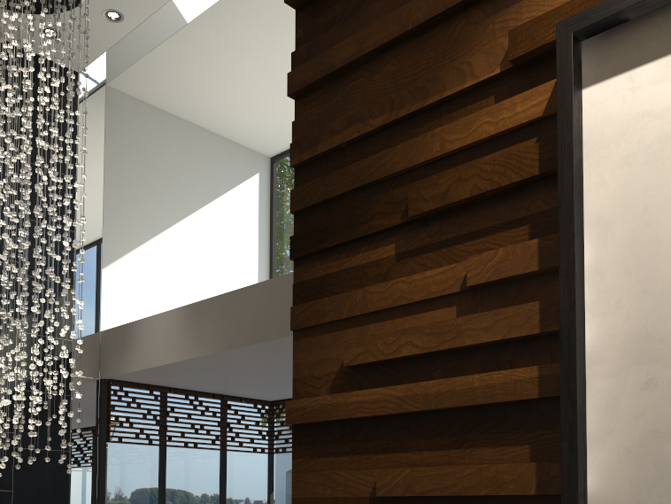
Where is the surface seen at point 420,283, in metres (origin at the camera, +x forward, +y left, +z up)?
(1.31, -0.14, -0.05)

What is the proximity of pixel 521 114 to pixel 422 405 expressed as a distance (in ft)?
1.52

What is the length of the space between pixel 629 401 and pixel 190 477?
7970 millimetres

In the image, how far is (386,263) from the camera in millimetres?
1385

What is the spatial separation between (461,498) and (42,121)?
6.43m

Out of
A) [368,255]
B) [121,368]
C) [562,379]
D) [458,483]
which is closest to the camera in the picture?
[562,379]

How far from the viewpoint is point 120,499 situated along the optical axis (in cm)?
765

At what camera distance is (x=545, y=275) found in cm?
116

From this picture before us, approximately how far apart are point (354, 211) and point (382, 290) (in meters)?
0.18

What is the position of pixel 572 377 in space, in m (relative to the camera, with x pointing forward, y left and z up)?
(1.01, -0.32, -0.16)

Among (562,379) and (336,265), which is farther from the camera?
(336,265)

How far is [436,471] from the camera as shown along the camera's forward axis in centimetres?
118

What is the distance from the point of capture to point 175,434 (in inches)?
329

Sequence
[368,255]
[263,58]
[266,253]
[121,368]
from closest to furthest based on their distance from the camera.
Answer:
[368,255] → [121,368] → [263,58] → [266,253]

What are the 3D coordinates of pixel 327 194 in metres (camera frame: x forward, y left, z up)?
(1.52, 0.01, 0.10)

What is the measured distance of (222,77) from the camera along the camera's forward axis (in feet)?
28.7

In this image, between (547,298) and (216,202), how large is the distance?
867 cm

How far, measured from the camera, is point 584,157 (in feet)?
3.70

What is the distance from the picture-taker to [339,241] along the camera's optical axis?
1.47 metres

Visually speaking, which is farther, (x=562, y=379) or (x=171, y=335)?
(x=171, y=335)

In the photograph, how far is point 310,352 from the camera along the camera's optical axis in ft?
4.82

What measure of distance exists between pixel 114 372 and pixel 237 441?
6.01 feet

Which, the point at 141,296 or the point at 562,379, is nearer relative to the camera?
the point at 562,379
